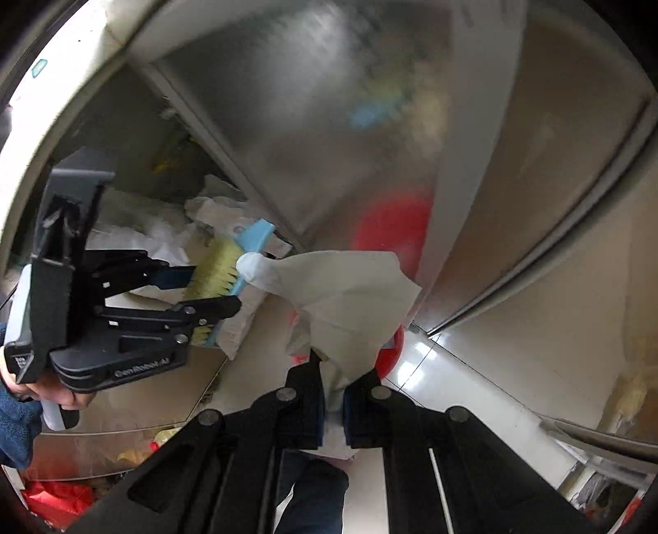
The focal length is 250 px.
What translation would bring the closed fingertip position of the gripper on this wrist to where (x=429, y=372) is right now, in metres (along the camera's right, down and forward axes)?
(0.261, 0.214, 0.464)

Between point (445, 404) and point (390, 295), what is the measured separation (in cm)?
63.5

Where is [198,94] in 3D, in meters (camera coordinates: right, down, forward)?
(-0.130, -0.182, 0.166)

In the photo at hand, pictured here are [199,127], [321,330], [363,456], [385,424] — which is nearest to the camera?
[385,424]

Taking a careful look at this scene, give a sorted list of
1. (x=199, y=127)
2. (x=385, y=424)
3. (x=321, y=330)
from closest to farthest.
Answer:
1. (x=385, y=424)
2. (x=321, y=330)
3. (x=199, y=127)

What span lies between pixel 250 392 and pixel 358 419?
68.5 centimetres

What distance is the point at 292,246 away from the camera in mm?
569

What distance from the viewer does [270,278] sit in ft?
0.345

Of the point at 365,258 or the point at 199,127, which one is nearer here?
the point at 365,258

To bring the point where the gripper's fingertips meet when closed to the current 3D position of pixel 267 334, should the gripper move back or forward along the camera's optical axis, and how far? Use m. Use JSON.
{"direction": "forward", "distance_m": 0.551}

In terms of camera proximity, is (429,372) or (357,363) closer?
(357,363)

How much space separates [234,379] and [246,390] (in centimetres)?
5.2

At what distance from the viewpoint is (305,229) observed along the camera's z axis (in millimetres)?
425

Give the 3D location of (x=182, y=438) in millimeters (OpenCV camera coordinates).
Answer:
(-44, 48, 52)

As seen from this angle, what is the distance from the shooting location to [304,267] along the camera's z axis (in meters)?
0.098

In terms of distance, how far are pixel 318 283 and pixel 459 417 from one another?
71 millimetres

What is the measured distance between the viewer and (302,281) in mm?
98

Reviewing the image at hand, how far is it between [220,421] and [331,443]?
48 mm

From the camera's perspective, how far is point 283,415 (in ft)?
0.231

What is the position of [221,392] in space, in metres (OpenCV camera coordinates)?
(-0.343, 0.354, 0.661)

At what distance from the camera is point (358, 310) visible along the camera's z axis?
0.307 ft

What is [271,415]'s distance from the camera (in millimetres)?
66

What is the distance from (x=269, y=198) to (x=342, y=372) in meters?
0.342

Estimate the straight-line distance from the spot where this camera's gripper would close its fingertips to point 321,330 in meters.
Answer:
0.042

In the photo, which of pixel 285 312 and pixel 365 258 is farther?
pixel 285 312

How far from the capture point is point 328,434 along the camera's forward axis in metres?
0.084

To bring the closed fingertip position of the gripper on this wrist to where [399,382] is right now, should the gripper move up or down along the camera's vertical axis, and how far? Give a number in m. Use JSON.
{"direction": "down", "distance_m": 0.240}
